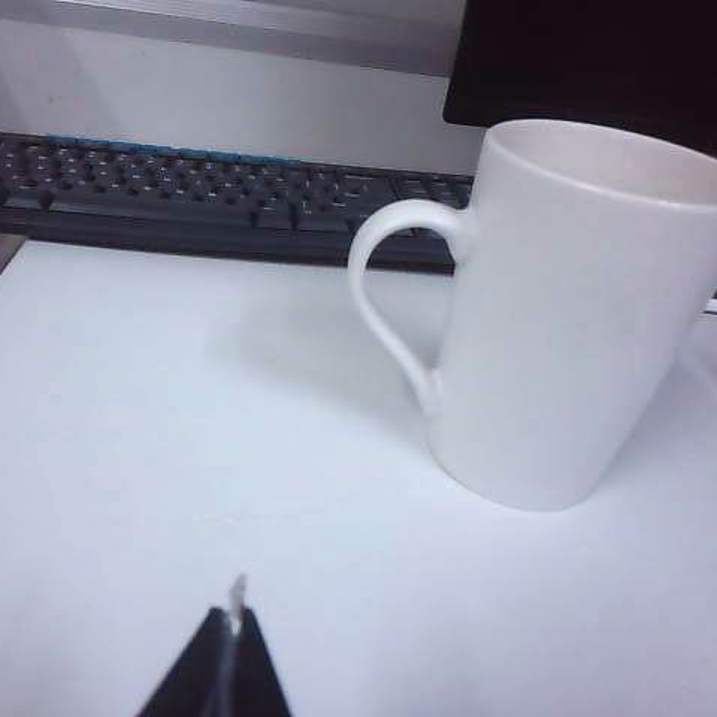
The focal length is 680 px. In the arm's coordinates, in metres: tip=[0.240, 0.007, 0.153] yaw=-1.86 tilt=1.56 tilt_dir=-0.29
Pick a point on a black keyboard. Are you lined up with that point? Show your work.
Black keyboard: pixel (169, 194)
Spot straight below the gripper: below the image
Error right in the image ≈ -0.068 m
Error up in the image ≈ 0.346 m
Image right, in the arm's axes = (cos(yaw), sin(yaw)) = (cos(-1.86), sin(-1.86)) = (-0.285, -0.958)
Image up, in the arm's axes = (-sin(yaw), cos(yaw)) = (0.958, -0.285)
Move = error right × image right + error up × image up = -0.068 × (-0.285, -0.958) + 0.346 × (0.958, -0.285) = (0.351, -0.033) m
Target = tip + move = (0.240, 0.007) + (0.351, -0.033) = (0.591, -0.026) m
Distance to move = √(0.351² + (-0.033)²) = 0.353 m
Lined up (within 0.02 m)? 0.353 ≥ 0.02, so no
